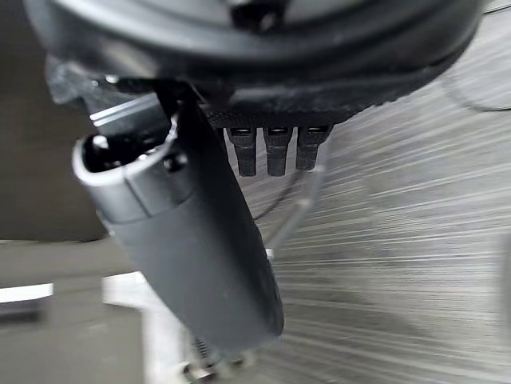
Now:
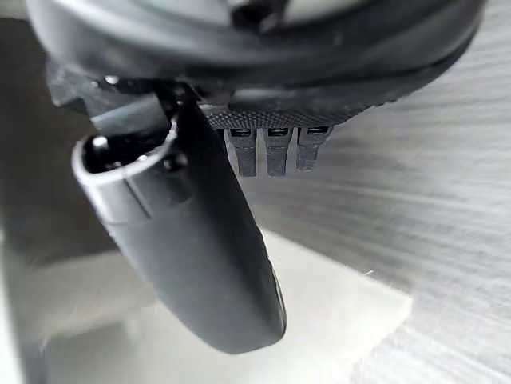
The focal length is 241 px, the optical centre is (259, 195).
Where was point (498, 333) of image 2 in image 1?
out of view
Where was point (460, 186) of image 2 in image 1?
[497, 332]
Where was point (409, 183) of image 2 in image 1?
[439, 329]
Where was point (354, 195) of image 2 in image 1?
[377, 340]
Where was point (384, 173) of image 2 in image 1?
[406, 315]
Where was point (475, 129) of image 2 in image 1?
[492, 269]
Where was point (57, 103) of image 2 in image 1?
on the gripper
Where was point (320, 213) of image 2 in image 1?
[341, 361]
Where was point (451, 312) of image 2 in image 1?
out of view
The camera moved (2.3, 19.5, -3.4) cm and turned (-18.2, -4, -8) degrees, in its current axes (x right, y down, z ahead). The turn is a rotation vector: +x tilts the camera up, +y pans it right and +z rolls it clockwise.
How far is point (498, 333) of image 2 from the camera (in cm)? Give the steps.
Match in image 1: out of view, so can't triangulate
Estimated depth ≈ 47.6 cm
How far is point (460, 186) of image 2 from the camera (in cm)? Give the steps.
Match in image 1: (497, 332)
Lens distortion: too large to triangulate
Estimated depth ≈ 51.4 cm
